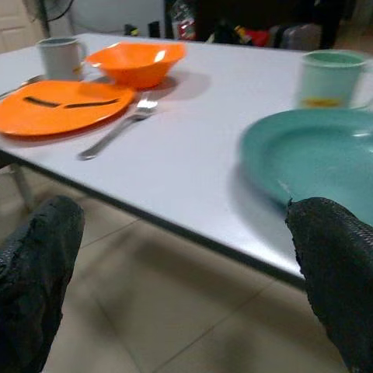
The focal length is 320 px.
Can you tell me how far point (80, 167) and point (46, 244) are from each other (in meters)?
0.302

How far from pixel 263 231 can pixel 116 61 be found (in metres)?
0.471

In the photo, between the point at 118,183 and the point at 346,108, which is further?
the point at 346,108

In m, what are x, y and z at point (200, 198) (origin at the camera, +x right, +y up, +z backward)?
(0.013, -0.011, -0.307)

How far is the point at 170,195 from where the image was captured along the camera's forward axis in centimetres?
31.3

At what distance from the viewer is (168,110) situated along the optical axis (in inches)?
18.95

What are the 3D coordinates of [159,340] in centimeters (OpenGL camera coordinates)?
(-7.6, -41.5, -85.7)

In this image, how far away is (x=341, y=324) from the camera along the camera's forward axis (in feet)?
0.251

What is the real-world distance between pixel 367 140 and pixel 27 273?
37.8cm

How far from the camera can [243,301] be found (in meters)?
0.924

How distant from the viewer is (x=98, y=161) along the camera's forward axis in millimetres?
367

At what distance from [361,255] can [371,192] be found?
0.871ft

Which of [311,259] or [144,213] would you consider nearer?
[311,259]

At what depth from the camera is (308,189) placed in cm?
30.7

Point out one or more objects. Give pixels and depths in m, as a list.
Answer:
- teal plate [335, 163]: 0.338 m

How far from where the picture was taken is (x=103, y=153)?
383 millimetres

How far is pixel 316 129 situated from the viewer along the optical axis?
37.7 cm

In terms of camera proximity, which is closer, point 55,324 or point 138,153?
point 55,324
